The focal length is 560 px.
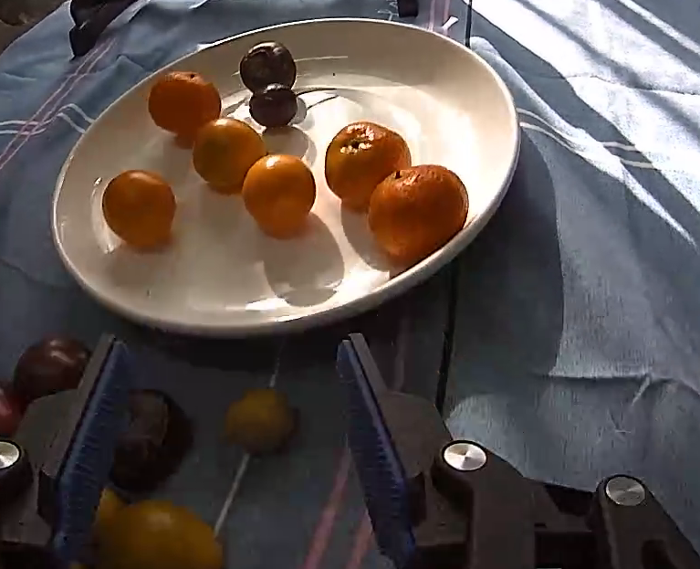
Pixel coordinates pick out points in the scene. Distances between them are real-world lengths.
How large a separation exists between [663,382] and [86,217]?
0.287 meters

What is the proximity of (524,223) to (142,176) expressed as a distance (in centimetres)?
18.9

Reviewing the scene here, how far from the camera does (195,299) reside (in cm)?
25.3

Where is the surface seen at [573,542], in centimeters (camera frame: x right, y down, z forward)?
(3.6, 4.0, 7.6)

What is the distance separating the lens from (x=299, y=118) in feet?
1.095

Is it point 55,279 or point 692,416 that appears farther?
point 55,279

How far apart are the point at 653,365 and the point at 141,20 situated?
523 mm

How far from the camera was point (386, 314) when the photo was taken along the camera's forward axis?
241mm

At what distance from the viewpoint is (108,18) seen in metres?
0.536

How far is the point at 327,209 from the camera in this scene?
282 millimetres

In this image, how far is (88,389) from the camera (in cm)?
9.4

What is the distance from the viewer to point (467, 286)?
0.785 ft

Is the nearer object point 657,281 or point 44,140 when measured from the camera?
point 657,281

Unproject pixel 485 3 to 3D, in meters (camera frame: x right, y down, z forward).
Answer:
(0.124, -0.228, 0.422)

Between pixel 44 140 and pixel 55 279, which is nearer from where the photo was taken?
pixel 55 279

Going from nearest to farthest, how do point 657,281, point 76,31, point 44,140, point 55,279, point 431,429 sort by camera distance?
point 431,429, point 657,281, point 55,279, point 44,140, point 76,31

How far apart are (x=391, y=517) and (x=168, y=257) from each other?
0.731ft

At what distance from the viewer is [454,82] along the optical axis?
312 mm

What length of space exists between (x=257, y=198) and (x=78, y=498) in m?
0.198

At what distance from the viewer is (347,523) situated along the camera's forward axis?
0.616ft

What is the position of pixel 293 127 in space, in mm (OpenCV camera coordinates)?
(-33, -94, 329)

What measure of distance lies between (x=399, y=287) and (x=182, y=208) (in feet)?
0.484

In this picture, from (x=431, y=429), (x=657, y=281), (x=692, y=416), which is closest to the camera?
(x=431, y=429)
